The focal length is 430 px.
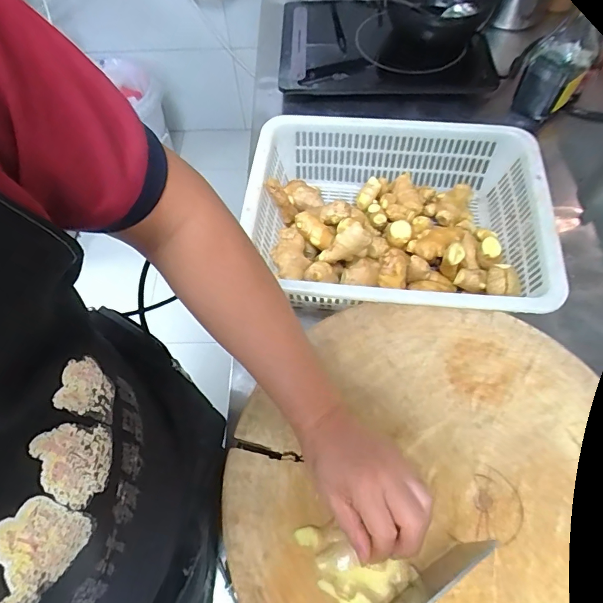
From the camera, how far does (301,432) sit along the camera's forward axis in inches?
15.44

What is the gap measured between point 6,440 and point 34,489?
2.6cm

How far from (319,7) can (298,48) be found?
0.750 ft

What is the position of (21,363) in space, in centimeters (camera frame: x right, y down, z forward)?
(-13.7, 3.0, 21.2)

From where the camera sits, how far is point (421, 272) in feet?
1.84

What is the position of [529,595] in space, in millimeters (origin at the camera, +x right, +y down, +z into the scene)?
(193, 249, 366)

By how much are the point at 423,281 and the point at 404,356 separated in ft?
0.47

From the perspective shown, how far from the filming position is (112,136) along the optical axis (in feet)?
0.89

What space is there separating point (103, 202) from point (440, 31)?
2.244 ft

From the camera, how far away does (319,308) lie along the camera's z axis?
1.992 feet

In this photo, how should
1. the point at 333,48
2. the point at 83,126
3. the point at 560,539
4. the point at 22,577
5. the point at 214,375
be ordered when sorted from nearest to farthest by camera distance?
the point at 22,577 → the point at 83,126 → the point at 560,539 → the point at 214,375 → the point at 333,48

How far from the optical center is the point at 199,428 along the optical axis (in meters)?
0.41

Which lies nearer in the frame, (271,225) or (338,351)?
(338,351)

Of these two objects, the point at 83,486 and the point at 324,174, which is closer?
the point at 83,486

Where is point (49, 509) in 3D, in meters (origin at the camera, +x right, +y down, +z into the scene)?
(-0.116, 0.096, 0.198)

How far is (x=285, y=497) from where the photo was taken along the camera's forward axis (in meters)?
0.41

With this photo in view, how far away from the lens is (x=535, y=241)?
507 millimetres

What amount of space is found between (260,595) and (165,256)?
299 millimetres

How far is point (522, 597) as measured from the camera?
1.199ft

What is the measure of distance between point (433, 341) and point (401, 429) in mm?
102

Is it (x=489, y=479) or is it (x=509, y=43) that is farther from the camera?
(x=509, y=43)

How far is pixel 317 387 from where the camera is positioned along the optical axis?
38.4 cm

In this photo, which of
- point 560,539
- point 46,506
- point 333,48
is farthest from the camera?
point 333,48
